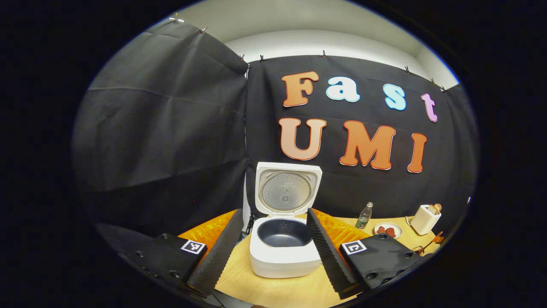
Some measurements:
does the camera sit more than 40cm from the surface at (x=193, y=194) yes
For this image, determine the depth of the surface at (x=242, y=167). 105.5cm
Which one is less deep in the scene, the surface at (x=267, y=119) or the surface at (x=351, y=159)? the surface at (x=351, y=159)
